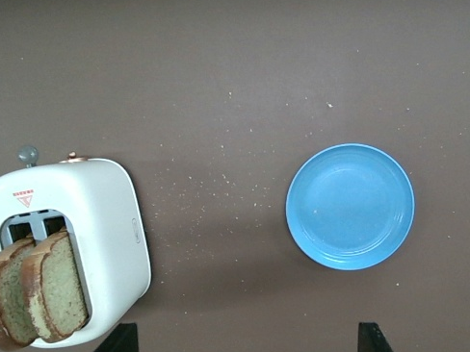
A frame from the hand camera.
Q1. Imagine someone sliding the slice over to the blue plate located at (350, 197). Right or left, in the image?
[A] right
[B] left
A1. A

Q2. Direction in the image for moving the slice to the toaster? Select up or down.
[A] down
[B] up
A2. B

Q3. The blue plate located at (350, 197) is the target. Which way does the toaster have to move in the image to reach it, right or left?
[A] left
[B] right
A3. B

